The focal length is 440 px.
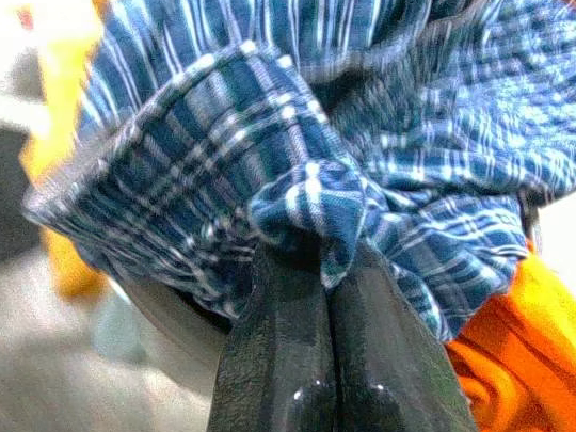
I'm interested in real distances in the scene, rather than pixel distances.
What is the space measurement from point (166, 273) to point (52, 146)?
0.112 m

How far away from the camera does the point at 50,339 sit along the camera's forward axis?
706 millimetres

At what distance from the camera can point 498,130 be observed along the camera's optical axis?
283 millimetres

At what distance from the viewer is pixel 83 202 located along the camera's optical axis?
121 mm

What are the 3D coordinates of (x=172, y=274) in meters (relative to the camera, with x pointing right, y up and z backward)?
(-0.039, -0.020, -0.144)

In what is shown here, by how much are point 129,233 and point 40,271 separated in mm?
737

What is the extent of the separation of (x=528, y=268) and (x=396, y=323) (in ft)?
0.688

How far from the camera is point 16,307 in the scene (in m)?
0.712

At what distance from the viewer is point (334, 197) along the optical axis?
0.224 feet

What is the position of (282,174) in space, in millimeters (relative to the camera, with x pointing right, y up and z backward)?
(-1, 9, -91)

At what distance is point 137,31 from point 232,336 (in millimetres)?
190

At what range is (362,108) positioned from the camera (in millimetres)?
231

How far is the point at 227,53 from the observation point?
9.7cm

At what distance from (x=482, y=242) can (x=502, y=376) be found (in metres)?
0.070

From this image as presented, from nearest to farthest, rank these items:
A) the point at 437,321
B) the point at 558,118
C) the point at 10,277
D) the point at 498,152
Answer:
the point at 437,321, the point at 498,152, the point at 558,118, the point at 10,277

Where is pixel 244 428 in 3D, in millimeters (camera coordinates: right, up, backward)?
(-5, -26, -53)

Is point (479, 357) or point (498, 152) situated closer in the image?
point (479, 357)

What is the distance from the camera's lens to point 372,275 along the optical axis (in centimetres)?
7.2

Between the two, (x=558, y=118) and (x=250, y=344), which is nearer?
(x=250, y=344)

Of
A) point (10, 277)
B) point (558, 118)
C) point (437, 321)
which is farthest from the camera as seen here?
point (10, 277)

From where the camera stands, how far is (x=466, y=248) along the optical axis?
217mm

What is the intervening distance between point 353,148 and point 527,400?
162 millimetres

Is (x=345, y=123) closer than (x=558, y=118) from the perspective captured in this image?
Yes
